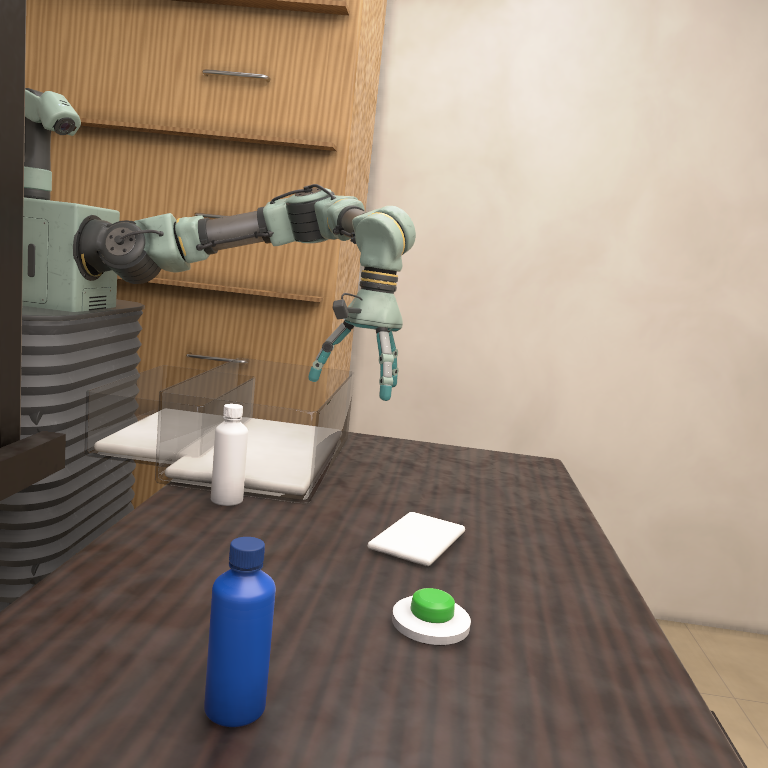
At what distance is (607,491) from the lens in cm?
228.7

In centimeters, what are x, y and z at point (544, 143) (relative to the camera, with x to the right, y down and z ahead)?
(50.5, -75.7, 212.0)

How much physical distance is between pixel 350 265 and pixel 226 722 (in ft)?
5.343

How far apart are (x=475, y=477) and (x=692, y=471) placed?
4.728ft

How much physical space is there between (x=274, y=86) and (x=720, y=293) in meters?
1.494

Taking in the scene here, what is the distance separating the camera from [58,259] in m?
1.271

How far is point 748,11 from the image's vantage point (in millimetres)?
2006

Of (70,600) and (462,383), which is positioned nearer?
(70,600)

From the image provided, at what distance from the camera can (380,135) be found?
216.2cm

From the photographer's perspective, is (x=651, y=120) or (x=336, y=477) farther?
(x=651, y=120)

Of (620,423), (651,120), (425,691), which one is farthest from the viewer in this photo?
(620,423)

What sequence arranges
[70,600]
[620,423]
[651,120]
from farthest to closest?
[620,423] → [651,120] → [70,600]

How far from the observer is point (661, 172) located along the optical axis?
210.3cm

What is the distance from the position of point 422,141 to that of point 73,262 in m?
1.257

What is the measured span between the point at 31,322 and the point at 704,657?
212.3 centimetres

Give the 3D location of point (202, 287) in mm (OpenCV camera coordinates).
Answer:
(-468, -249, 1738)

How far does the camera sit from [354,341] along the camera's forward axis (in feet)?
7.485

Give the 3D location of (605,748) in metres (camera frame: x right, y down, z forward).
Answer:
(0.163, 0.268, 0.495)

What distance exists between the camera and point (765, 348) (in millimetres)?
2162

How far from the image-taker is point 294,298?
172.0cm

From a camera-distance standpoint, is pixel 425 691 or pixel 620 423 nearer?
pixel 425 691

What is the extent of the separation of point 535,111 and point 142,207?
4.009 feet

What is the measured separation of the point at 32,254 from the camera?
1.270m
